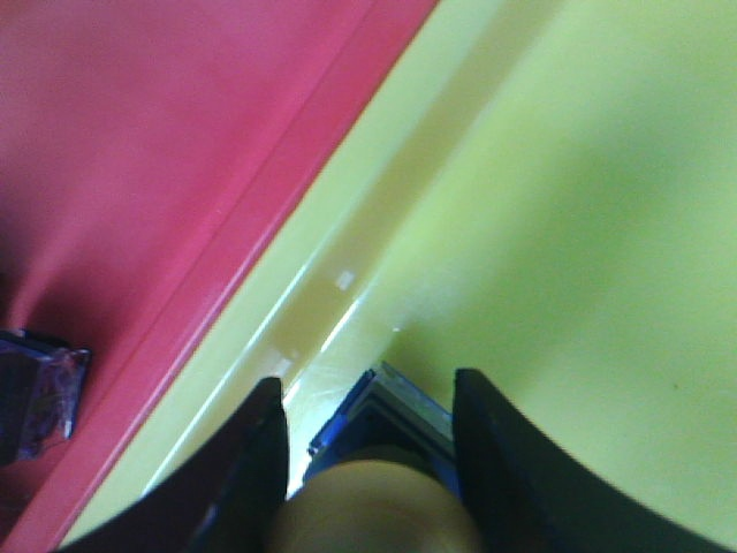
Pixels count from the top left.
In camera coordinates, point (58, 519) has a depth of 165 millimetres.
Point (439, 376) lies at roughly 178 millimetres from the camera.
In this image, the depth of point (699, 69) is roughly 169 millimetres.
